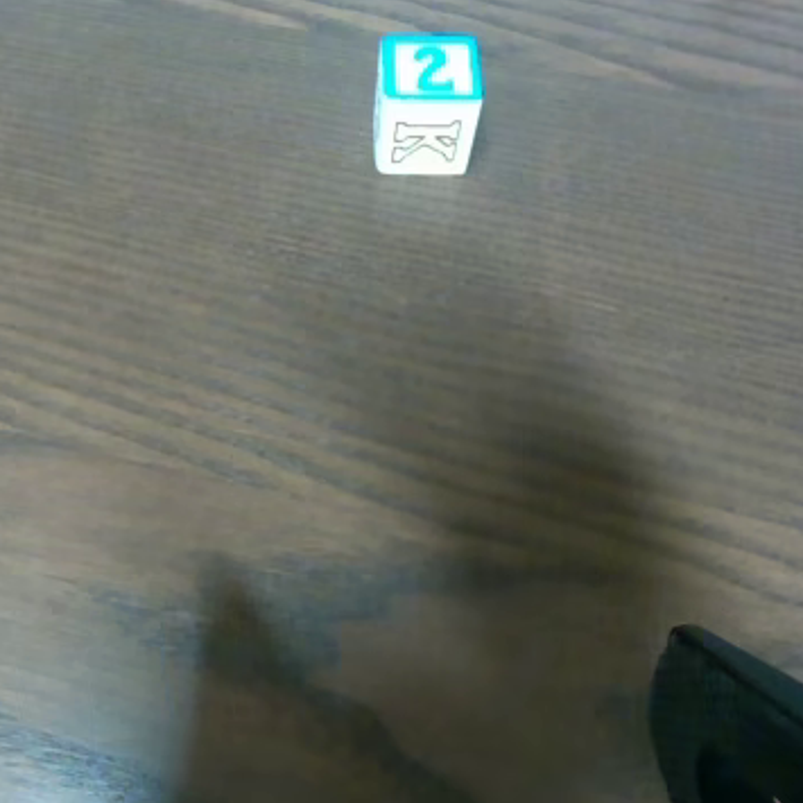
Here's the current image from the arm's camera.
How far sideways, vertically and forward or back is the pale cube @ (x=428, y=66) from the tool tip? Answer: 1.4 inches to the right, then 2.6 inches up, then 6.7 inches forward
